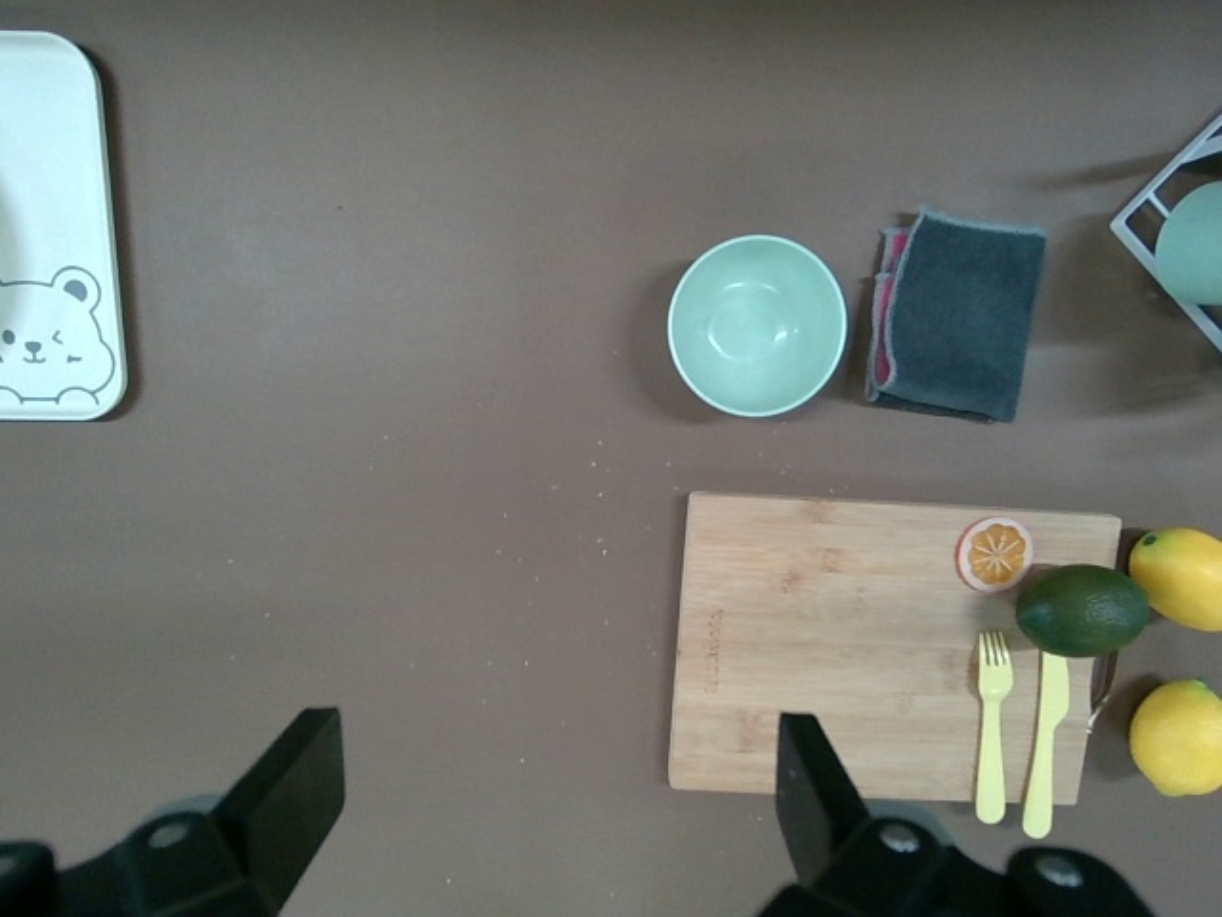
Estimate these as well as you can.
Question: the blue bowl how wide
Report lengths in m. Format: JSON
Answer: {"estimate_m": 0.119}

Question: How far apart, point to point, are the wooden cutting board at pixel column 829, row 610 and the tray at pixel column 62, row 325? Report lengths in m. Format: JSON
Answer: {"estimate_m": 0.609}

